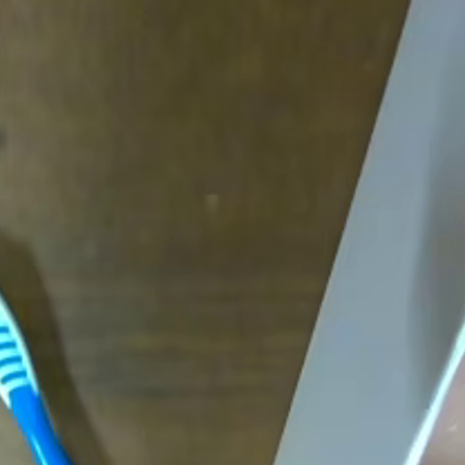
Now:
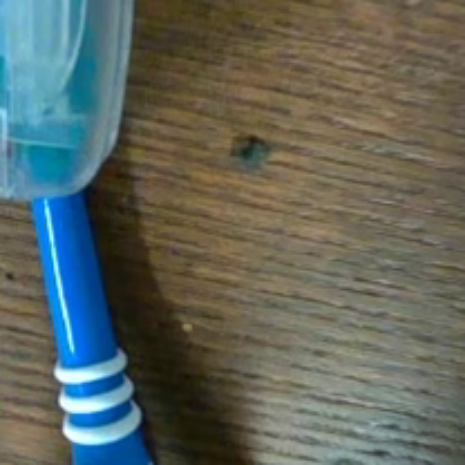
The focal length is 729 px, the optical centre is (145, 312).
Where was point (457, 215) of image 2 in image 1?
[91, 149]
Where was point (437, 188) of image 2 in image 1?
[78, 141]
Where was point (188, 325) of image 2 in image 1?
out of view
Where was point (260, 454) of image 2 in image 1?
[47, 278]
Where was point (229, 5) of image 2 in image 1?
out of view
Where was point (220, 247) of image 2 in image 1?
out of view
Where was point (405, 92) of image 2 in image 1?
[50, 104]
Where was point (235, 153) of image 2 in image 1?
out of view
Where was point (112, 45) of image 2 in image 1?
out of view
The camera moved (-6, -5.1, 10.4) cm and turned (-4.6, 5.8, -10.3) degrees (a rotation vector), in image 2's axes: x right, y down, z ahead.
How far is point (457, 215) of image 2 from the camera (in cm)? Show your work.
Same point in image 1: (91, 149)
Lens distortion: small
Without the rotation = (91, 149) rotated by (4.6, -5.8, 10.3) degrees = (51, 70)
Parallax in x = 51 - 457 = -406 px
Pixels from centre = 51 - 145 = -94 px
Depth = (focal length * move right - pixels from centre * move ahead) / parallax = (729 * (-6) - (-94) * 10.4) / (-406) = (-4374 - (-977.6)) / (-406) = -3396.4 / (-406) = 8.4 cm
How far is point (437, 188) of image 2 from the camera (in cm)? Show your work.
Same point in image 1: (78, 141)
Lens distortion: small
Without the rotation = (78, 141) rotated by (4.6, -5.8, 10.3) degrees = (39, 59)
Parallax in x = 39 - 437 = -398 px
Pixels from centre = 39 - 145 = -106 px
Depth = (focal length * move right - pixels from centre * move ahead) / parallax = (729 * (-6) - (-106) * 10.4) / (-398) = (-4374 - (-1102.4)) / (-398) = -3271.6 / (-398) = 8.2 cm
